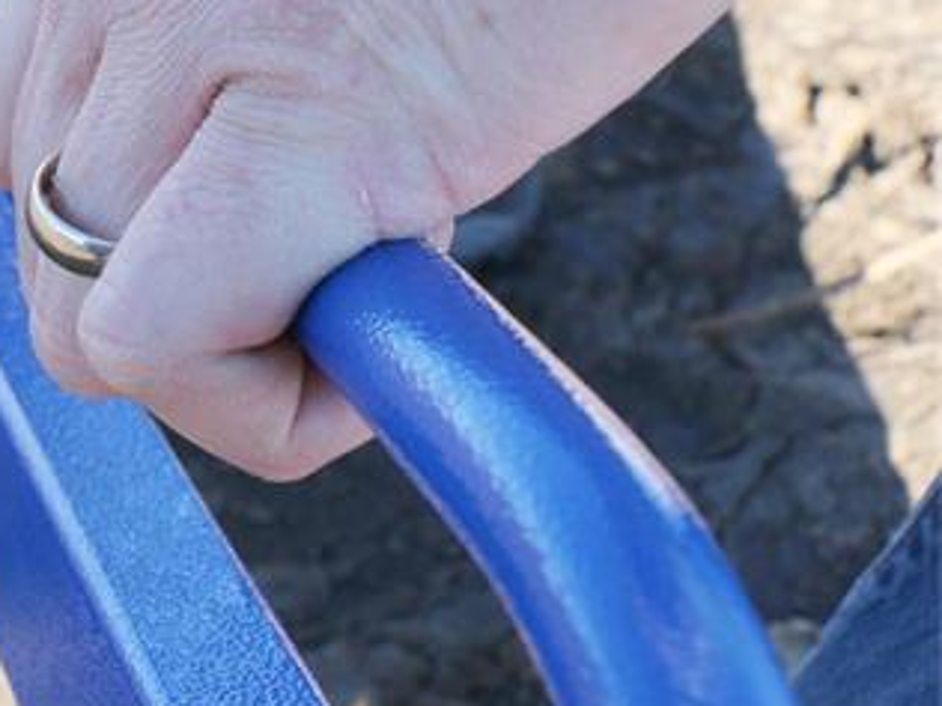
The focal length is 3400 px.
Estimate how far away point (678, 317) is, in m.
1.047
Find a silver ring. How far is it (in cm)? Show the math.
Position in the image: (61, 227)
Opposite edges: (31, 177), (90, 275)
Span in pixels = sqrt((90 - 31)**2 + (275 - 177)**2) = 114 px
True span ~ 1.8 cm
Depth = focal length * true span / span in pixels = 3400 * 1.8 / 114 = 53.7 cm
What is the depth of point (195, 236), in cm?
51.5
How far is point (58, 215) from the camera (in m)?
0.545
